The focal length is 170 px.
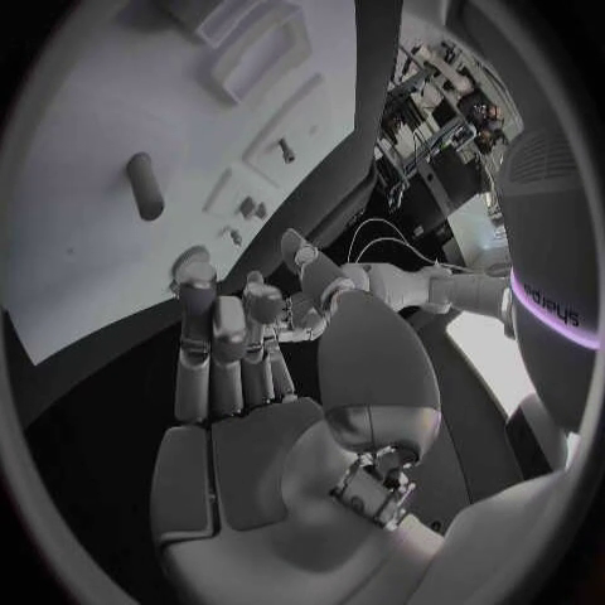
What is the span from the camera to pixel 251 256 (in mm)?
430

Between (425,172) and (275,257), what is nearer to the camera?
(275,257)

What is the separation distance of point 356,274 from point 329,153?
207 mm

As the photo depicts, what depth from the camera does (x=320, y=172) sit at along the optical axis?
0.312 metres

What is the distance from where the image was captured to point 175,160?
98mm

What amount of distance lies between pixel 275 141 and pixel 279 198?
0.125 m

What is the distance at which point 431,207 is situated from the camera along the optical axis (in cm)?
85.0

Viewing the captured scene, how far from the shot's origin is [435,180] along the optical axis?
0.756 meters

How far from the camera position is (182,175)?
0.114 meters

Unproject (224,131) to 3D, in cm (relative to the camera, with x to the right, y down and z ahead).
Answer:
(-6.3, -11.7, 11.1)

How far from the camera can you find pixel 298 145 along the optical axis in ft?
0.624

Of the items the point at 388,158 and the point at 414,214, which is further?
the point at 414,214

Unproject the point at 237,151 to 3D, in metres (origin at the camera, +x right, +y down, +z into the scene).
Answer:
(-0.060, -0.120, 0.139)

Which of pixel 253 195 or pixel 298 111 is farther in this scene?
pixel 253 195

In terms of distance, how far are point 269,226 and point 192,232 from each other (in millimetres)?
201

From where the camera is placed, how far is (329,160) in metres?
0.293

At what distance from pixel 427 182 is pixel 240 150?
46.96 inches
